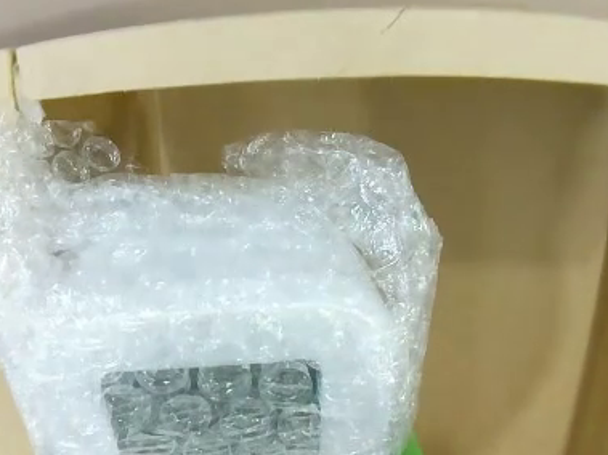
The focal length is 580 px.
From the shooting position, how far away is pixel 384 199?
4.58 inches

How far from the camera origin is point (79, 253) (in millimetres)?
99

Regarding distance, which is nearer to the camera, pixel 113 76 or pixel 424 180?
pixel 113 76

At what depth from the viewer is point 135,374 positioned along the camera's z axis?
0.315ft

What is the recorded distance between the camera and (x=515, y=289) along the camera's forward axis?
220 millimetres

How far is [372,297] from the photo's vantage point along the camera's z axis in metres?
0.10

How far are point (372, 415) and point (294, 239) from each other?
0.121 ft

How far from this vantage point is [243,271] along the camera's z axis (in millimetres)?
99

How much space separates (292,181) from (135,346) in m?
0.05

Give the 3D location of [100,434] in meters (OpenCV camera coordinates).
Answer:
(-0.038, 0.039, 0.100)

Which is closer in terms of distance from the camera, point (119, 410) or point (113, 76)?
point (119, 410)

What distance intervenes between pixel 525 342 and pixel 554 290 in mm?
25

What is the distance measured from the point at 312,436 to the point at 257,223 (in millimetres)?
42

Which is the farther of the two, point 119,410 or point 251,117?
point 251,117

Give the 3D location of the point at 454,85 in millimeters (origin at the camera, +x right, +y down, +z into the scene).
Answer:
(54, -50, 199)

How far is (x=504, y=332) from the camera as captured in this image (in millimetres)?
227

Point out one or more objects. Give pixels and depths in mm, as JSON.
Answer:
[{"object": "open tan cardboard box", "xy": [510, 258], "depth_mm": 217}, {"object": "bubble-wrapped clock", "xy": [207, 418], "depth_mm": 102}]

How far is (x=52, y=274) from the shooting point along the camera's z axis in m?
0.10
